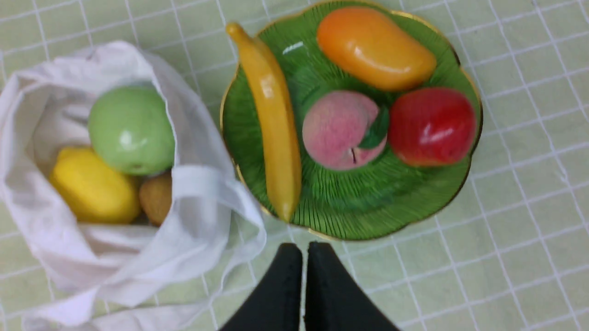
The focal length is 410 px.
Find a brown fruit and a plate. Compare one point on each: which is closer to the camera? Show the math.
Brown fruit: pixel (156, 197), depth: about 35.7 cm
Plate: pixel (359, 212), depth: about 41.5 cm
Compare the depths: 35.7 < 41.5
Closer to the camera: brown fruit
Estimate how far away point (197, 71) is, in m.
0.438
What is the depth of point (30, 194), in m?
0.326
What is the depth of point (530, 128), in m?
0.433
